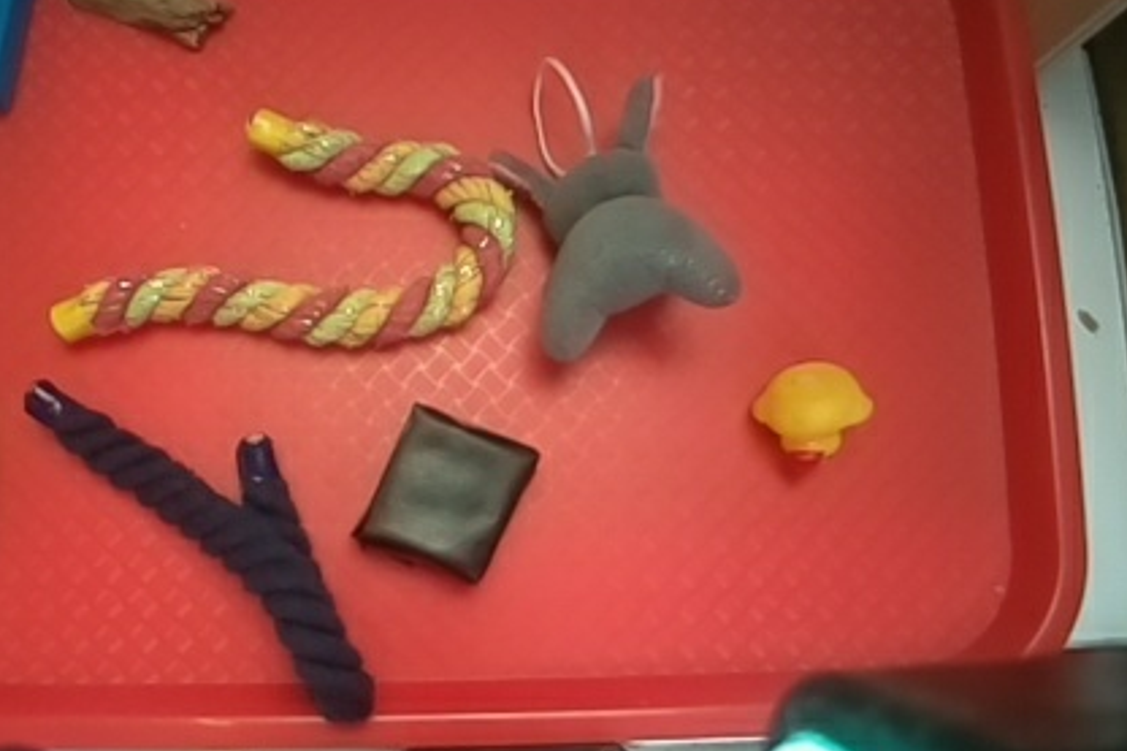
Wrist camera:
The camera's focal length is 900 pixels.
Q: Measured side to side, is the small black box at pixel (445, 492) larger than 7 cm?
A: No
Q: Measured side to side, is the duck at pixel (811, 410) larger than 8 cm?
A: No
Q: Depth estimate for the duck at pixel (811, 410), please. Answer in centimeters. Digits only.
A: 29.5
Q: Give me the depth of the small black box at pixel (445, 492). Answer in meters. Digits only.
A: 0.294
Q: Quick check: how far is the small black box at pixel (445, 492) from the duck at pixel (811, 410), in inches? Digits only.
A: 4.9
